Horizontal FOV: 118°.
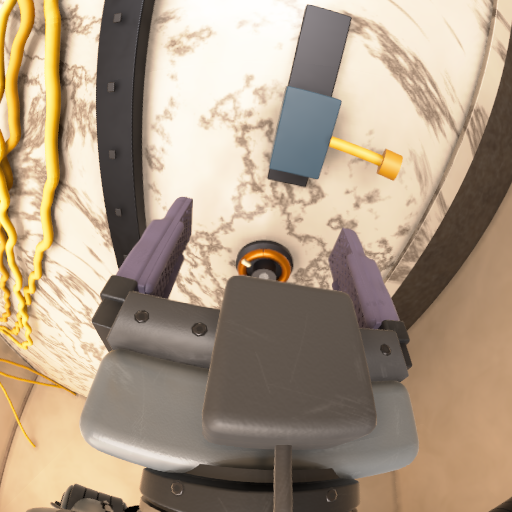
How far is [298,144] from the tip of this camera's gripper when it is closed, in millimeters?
125

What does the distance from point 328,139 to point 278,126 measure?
0.052 m

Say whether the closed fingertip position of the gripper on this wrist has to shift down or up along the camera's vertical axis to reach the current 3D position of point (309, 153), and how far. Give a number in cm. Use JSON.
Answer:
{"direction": "up", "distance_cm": 8.8}

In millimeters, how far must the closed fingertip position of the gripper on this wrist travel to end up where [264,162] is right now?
164

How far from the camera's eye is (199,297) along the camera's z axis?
456mm

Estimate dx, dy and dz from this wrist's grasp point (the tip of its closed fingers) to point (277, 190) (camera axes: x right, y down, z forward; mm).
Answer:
(22, -68, 154)

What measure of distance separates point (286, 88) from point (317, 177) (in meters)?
0.099

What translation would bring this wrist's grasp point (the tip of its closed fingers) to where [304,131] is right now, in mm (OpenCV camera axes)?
(42, -106, 63)

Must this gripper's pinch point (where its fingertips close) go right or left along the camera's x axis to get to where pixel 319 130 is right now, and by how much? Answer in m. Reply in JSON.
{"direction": "right", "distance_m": 0.057}

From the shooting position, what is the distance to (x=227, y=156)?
28.6 cm

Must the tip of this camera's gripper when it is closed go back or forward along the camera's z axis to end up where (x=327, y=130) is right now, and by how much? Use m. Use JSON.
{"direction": "forward", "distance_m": 0.060}

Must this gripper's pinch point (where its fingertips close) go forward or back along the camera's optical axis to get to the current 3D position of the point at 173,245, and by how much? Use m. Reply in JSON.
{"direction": "back", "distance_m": 0.046}

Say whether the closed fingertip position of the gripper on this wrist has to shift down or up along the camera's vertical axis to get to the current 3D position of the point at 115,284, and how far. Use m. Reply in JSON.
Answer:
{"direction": "down", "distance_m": 0.027}

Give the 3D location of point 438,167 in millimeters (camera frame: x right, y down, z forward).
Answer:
(252, -122, 262)

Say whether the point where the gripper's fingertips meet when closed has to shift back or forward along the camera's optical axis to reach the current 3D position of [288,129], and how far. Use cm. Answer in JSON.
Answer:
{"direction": "forward", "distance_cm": 6.3}

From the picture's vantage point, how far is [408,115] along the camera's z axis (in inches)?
8.97

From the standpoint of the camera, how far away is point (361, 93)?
222 millimetres

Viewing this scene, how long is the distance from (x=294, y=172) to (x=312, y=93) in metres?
0.086

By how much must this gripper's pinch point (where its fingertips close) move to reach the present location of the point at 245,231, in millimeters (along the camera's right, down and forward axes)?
(-21, -19, 198)

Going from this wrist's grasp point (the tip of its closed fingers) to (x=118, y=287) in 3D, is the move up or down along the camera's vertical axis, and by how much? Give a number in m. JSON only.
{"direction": "down", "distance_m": 0.028}
